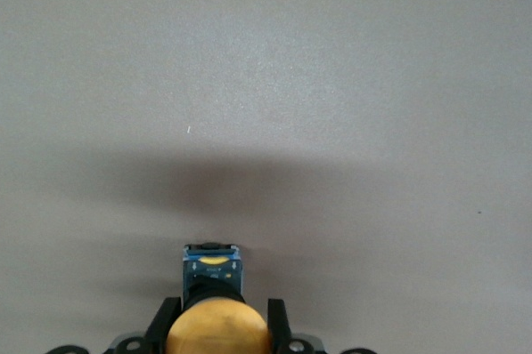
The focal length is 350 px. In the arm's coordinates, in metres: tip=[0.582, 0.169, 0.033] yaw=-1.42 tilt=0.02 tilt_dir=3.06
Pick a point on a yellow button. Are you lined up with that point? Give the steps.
Yellow button: at (217, 348)
Spot straight below the gripper: (226, 319)
Error right in the picture ≈ -0.001 m
Error up in the picture ≈ 0.008 m (as if seen from straight overhead; perspective puts the point's pixel below the landing spot)
Picture right, in the arm's axes = (cos(yaw), sin(yaw)) = (cos(-1.42), sin(-1.42)) = (0.150, -0.989)
Picture up, in the arm's axes = (-sin(yaw), cos(yaw)) = (0.989, 0.150)
Move = error right × picture right + error up × picture up = -0.001 × (0.150, -0.989) + 0.008 × (0.989, 0.150) = (0.008, 0.002) m
Target = tip + move = (0.582, 0.169) + (0.008, 0.002) = (0.590, 0.171) m
Distance to move = √(0.008² + 0.002²) = 0.008 m
Lined up (within 0.02 m)? 0.008 < 0.02, so yes
